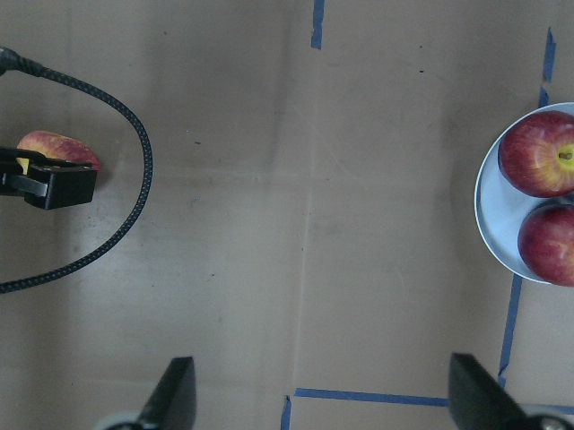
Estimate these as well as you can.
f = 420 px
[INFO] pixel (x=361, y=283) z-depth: 44.9cm.
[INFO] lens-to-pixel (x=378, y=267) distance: 44.6cm.
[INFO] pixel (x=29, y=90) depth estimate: 42.5cm.
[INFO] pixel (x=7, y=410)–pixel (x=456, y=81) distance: 60.9cm.
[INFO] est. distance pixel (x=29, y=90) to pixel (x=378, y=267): 40.7cm.
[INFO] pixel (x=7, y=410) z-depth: 47.1cm.
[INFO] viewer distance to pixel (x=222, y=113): 42.6cm.
